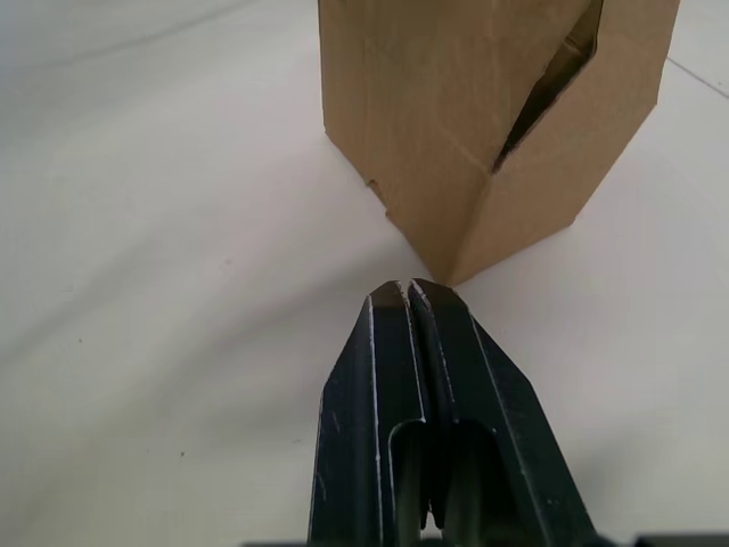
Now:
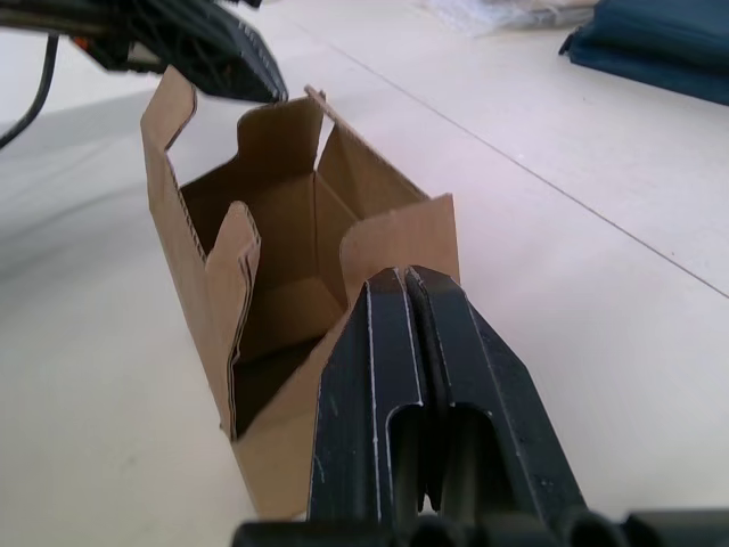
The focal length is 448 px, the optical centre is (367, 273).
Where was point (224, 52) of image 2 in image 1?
out of view
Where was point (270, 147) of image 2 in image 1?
out of view
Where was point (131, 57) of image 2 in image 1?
out of view
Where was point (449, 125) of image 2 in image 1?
out of view
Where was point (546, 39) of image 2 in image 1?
out of view
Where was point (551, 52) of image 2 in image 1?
out of view
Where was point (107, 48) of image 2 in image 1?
out of view
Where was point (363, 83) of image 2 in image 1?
out of view
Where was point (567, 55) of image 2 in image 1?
out of view
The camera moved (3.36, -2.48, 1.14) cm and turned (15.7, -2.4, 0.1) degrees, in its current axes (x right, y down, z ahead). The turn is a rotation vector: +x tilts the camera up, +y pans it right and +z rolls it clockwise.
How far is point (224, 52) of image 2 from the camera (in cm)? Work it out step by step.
Match in image 1: out of view, so can't triangulate
Depth by eye ≈ 15.4 cm
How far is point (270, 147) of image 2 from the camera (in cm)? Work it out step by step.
Match in image 1: out of view, so can't triangulate
Depth by eye ≈ 17.3 cm
